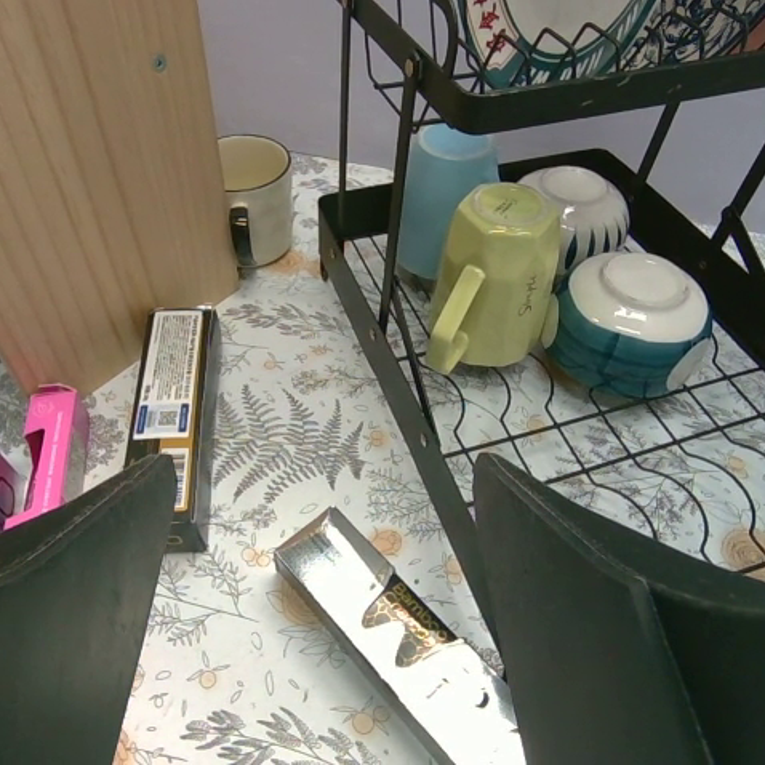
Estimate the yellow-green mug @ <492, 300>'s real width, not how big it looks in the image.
Roughly 7.3 cm.
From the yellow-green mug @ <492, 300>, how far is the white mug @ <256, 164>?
About 25.2 cm, straight-line.
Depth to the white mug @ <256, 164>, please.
54.1 cm or so.
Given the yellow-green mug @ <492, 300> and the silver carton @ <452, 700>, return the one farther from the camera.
The yellow-green mug is the farther one.
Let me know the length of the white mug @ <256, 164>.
Estimated 11.1 cm.
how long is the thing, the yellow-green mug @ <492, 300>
Best guess, 12.4 cm.
